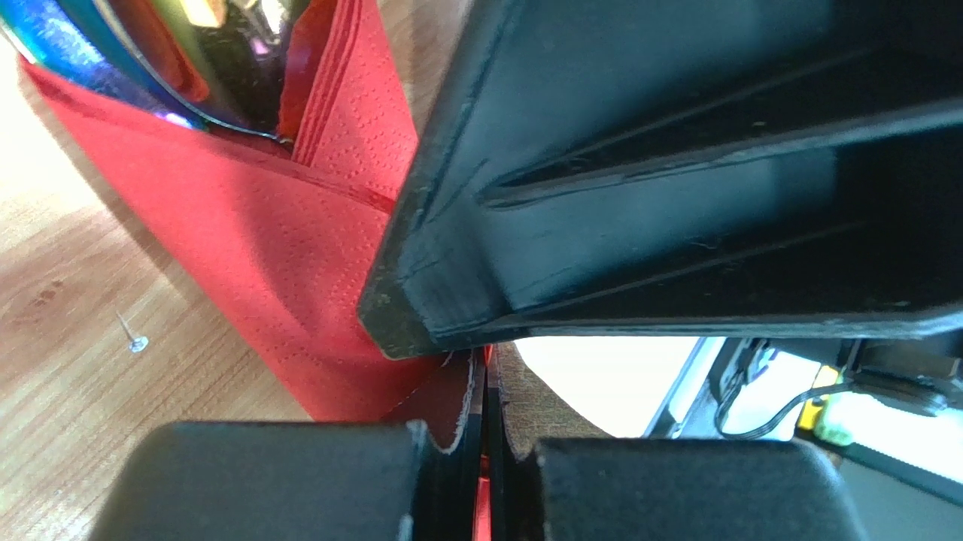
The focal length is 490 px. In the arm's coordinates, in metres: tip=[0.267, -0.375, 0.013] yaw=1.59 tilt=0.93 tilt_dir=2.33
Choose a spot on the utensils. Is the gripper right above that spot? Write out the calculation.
Utensils: at (147, 56)
Where the gripper would land: (473, 332)
Gap right in the image ≈ -0.076 m
Gap up in the image ≈ 0.072 m
Image right, in the arm's axes = (cos(yaw), sin(yaw)) = (cos(1.59), sin(1.59)) = (-0.019, 1.000)
Image up, in the arm's axes = (-sin(yaw), cos(yaw)) = (-1.000, -0.019)
Move = gap right × image right + gap up × image up = -0.076 × (-0.019, 1.000) + 0.072 × (-1.000, -0.019) = (-0.071, -0.077) m
New position = tip + move = (0.267, -0.375) + (-0.071, -0.077) = (0.196, -0.452) m
Length of the move = √((-0.071)² + (-0.077)²) = 0.105 m
Lined up (within 0.02 m)? 0.105 ≥ 0.02, so no
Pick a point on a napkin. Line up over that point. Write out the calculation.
Napkin: at (259, 248)
Where the gripper would land: (473, 332)
Gap right in the image ≈ -0.064 m
Gap up in the image ≈ 0.040 m
Image right, in the arm's axes = (cos(yaw), sin(yaw)) = (cos(1.59), sin(1.59)) = (-0.019, 1.000)
Image up, in the arm's axes = (-sin(yaw), cos(yaw)) = (-1.000, -0.019)
Move = gap right × image right + gap up × image up = -0.064 × (-0.019, 1.000) + 0.040 × (-1.000, -0.019) = (-0.039, -0.065) m
New position = tip + move = (0.267, -0.375) + (-0.039, -0.065) = (0.228, -0.440) m
Length of the move = √((-0.039)² + (-0.065)²) = 0.076 m
Lined up before moving (within 0.02 m)? 0.076 ≥ 0.02, so no
